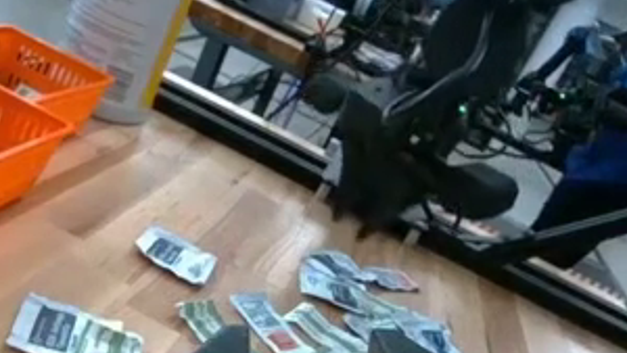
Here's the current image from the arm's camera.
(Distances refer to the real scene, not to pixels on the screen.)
line length pixel (448, 99) to pixel (408, 145) = 0.052 metres
true distance pixel (452, 193) to pixel (274, 320) = 0.171 metres
distant one of pixel (15, 297), pixel (312, 92) = Pixel (312, 92)
pixel (274, 320) distance from viewpoint = 0.457 metres
pixel (408, 145) depth value = 0.545 metres
pixel (448, 99) depth = 0.510 metres
pixel (427, 80) distance from viewpoint = 0.525 metres
pixel (427, 80) → pixel (15, 297) length = 0.329 metres
